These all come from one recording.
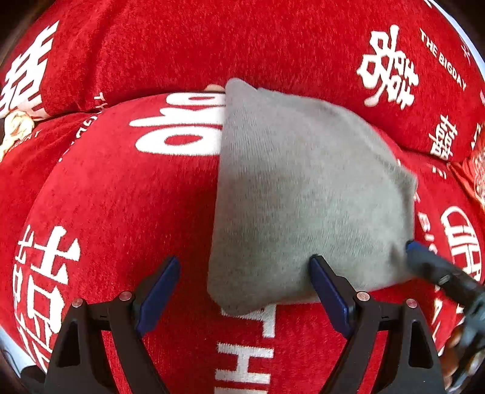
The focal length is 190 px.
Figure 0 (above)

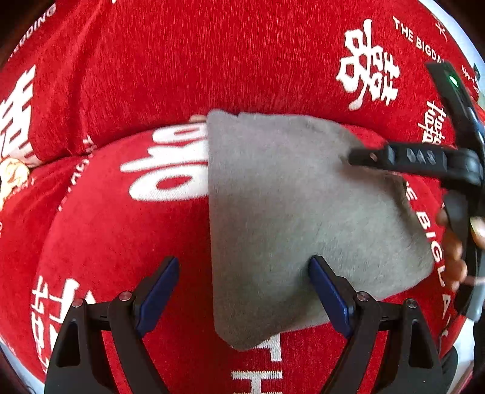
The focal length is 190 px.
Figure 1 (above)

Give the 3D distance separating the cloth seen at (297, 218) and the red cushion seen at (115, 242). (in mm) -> They're about 179mm apart.
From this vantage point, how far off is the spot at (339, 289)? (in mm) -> Somewhere near 76mm.
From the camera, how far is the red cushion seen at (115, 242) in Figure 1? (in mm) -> It's about 160mm away.
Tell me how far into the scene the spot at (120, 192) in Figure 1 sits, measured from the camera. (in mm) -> Roughly 207mm.
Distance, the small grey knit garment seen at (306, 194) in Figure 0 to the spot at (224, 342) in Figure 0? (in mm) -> 118mm
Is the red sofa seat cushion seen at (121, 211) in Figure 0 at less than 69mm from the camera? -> Nope
